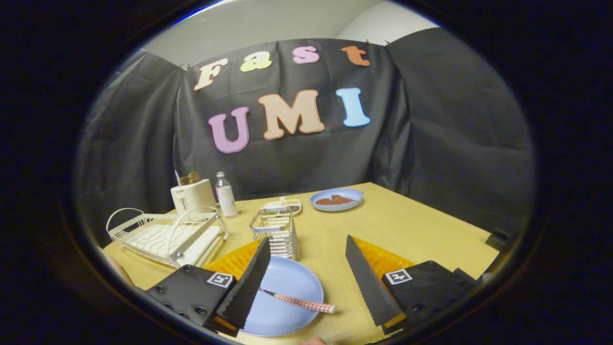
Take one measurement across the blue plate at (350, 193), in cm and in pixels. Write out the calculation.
Real size ≈ 19.6 cm
Edges: (310, 203), (362, 196)
Apparent size = √((362 − 310)² + (203 − 196)²) = 52 px
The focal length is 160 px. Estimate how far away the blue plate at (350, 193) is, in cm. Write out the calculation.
Distance = focal length × real size / apparent size = 160 × 19.6 / 52 = 60.3 cm
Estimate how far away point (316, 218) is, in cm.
46.4
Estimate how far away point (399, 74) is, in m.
0.696
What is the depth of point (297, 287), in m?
0.193
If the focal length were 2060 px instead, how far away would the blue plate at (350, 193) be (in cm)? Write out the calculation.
Distance = focal length × real size / apparent size = 2060 × 19.6 / 52 = 776.5 cm
